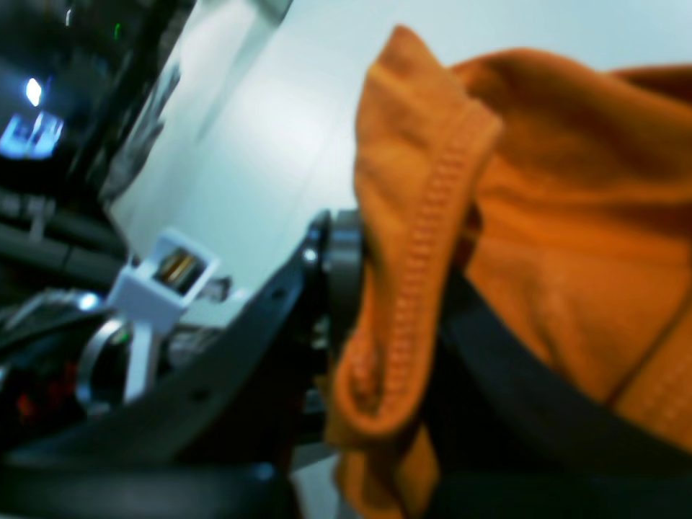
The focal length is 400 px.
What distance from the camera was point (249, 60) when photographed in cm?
68.1

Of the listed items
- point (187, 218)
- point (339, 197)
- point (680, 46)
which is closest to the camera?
point (680, 46)

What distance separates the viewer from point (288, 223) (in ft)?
1.28

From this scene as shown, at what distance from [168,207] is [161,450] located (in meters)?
0.73

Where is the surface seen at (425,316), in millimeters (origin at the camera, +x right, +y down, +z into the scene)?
(16, 11, 79)

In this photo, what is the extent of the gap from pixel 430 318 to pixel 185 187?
67.8 centimetres

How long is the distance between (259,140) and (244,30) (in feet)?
1.25

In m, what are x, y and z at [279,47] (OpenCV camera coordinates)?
(-0.099, -0.319, 0.598)

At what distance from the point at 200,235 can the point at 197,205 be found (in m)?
0.07

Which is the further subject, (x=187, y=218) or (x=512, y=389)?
(x=187, y=218)

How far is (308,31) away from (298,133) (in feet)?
0.62

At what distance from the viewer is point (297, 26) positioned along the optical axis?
1.887 feet

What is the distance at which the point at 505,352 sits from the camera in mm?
66

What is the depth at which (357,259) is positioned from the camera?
0.297 feet

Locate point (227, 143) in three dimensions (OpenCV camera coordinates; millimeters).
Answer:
(-178, -175, 606)

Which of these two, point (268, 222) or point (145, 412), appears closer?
point (145, 412)

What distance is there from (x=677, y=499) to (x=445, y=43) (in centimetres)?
34.6

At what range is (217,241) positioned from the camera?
0.50 metres

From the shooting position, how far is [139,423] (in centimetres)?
5.5

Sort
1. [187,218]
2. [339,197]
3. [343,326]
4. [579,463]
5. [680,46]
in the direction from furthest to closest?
[187,218]
[339,197]
[680,46]
[343,326]
[579,463]

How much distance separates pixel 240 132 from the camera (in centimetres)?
58.5

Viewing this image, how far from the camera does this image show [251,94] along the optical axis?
608mm

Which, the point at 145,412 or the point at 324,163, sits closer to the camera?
the point at 145,412
